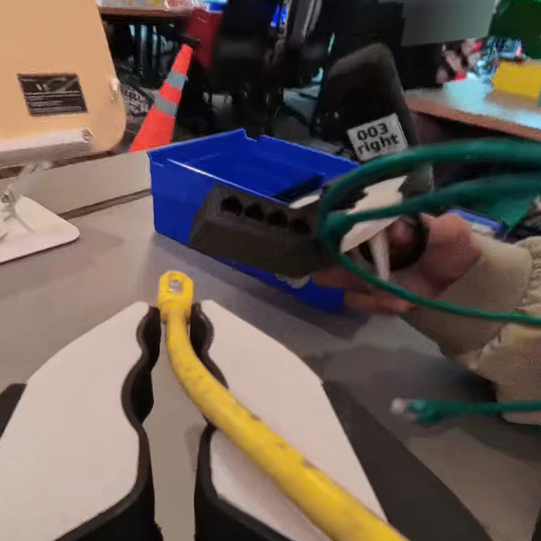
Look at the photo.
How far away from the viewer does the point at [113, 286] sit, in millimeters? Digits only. 471
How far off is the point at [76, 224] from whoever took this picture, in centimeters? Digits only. 57.9
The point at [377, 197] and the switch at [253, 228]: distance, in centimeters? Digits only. 8.8
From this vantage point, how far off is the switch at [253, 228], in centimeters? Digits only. 26.5
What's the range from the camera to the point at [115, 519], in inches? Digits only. 2.3
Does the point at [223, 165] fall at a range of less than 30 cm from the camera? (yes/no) No
